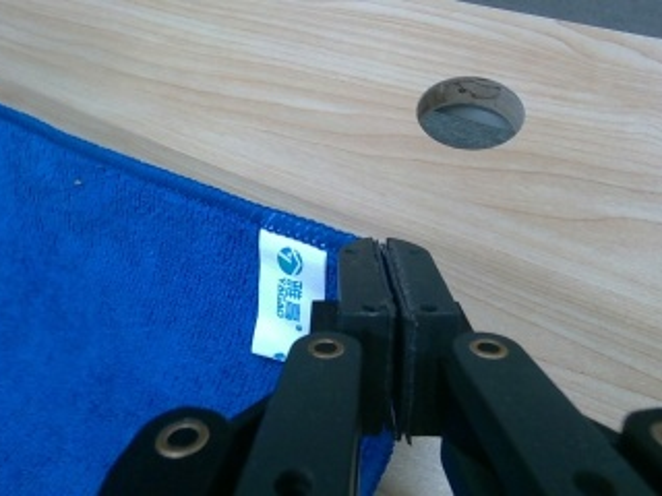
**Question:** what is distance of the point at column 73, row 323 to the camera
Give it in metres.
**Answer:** ~0.176 metres

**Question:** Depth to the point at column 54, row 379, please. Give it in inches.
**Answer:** ~6.6 inches

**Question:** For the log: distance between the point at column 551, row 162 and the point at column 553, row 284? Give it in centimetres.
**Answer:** ~5.9 centimetres

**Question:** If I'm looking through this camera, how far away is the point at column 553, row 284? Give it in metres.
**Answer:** ~0.163 metres

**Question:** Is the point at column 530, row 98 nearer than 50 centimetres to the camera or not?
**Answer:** Yes

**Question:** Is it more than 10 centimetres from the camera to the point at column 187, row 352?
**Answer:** Yes

